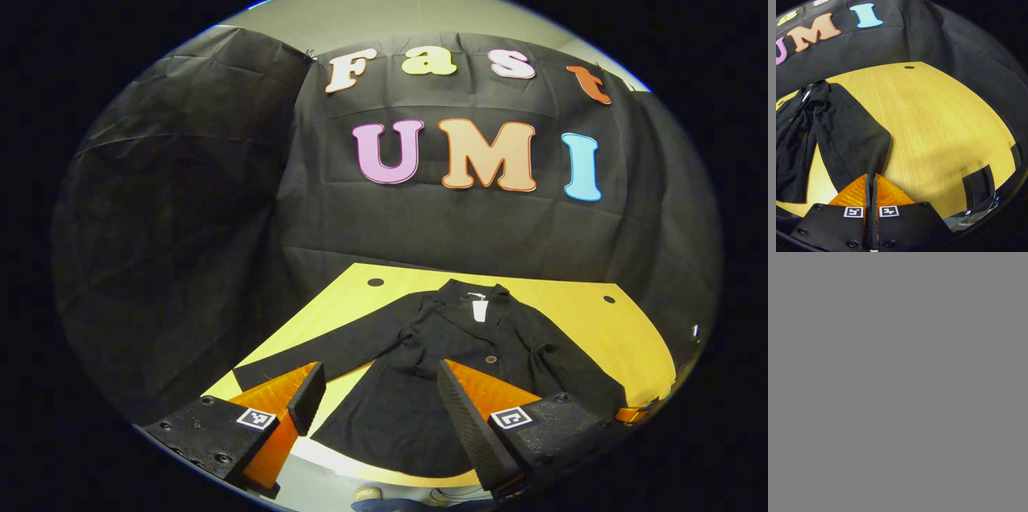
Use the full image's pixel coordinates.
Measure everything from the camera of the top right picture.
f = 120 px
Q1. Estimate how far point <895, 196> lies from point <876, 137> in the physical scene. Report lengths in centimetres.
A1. About 12.7 cm.

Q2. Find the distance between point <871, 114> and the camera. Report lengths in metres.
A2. Depth: 0.258 m.

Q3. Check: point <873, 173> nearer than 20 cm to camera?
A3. yes

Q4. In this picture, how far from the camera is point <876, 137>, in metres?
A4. 0.196 m.

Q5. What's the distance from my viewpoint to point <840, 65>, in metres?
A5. About 0.581 m.

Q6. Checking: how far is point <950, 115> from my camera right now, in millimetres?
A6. The camera is 247 mm from point <950, 115>.

